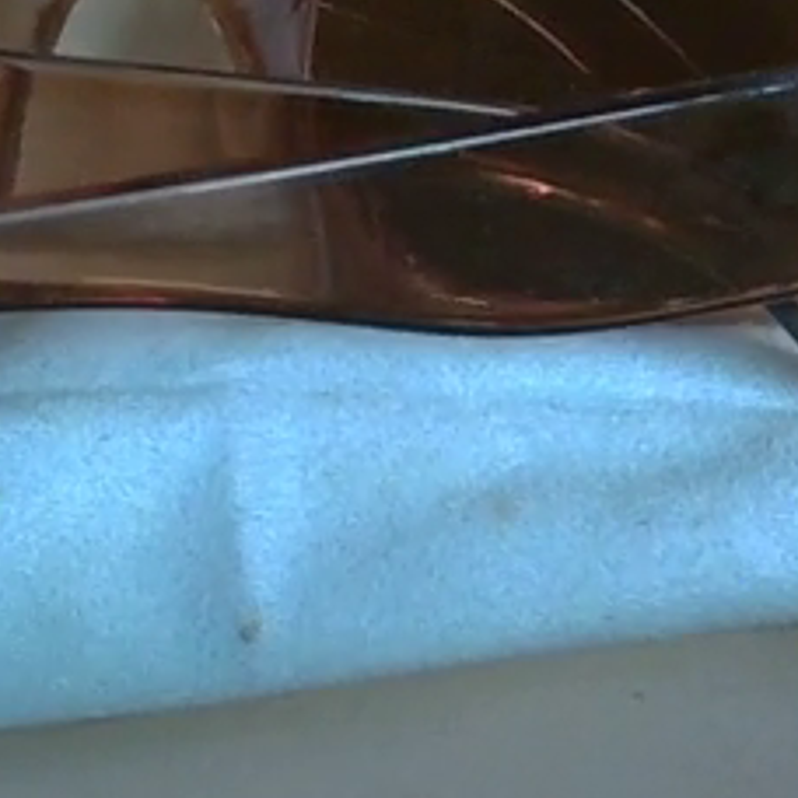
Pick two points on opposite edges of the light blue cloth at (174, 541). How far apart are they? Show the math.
Physical size ≈ 2.9 cm
Edges: (148, 312), (193, 701)
Size in pixels = sqrt((193 - 148)^2 + (701 - 312)^2) = 392 px
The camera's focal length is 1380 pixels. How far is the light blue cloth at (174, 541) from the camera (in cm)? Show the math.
Depth = focal length * physical size / size in pixels = 1380 * 2.9 / 392 = 10.2 cm
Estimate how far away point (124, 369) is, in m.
0.10
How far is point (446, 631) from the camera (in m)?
0.10
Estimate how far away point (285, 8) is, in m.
0.10
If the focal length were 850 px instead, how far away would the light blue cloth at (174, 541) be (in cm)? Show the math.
Depth = focal length * physical size / size in pixels = 850 * 2.9 / 392 = 6.3 cm
